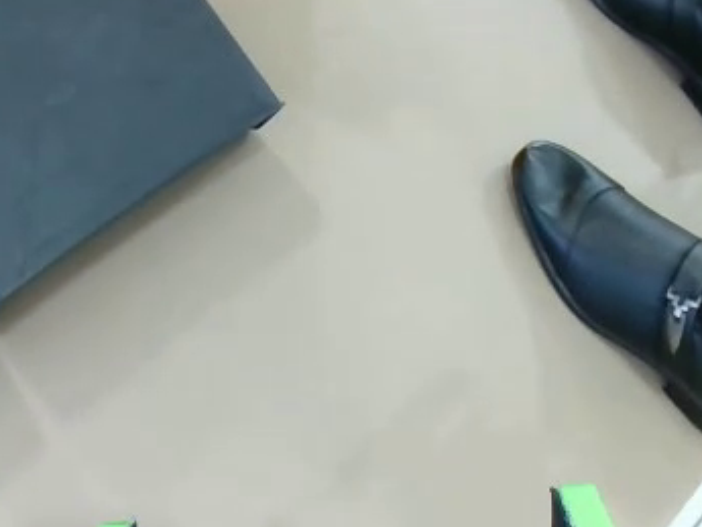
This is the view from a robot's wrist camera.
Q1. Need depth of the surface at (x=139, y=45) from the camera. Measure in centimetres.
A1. 41.7

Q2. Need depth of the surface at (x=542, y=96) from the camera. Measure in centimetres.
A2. 58.6

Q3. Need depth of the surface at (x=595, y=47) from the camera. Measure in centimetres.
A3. 62.6

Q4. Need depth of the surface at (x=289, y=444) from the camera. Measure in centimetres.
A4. 43.5

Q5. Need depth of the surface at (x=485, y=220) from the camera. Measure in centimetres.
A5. 52.8

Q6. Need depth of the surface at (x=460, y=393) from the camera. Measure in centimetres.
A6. 47.6

